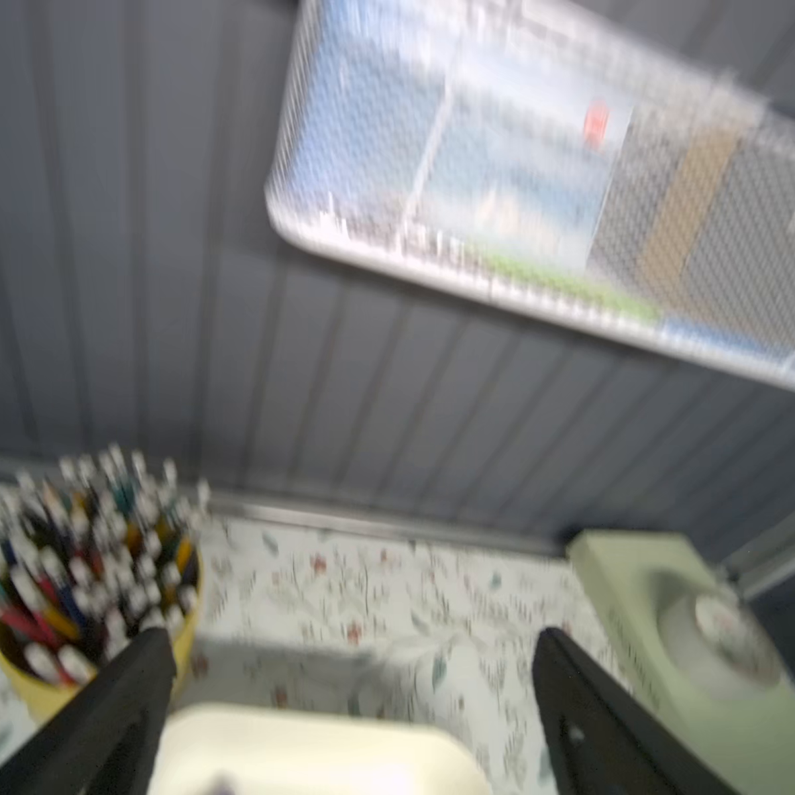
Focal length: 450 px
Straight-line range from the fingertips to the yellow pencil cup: 24.3 centimeters.
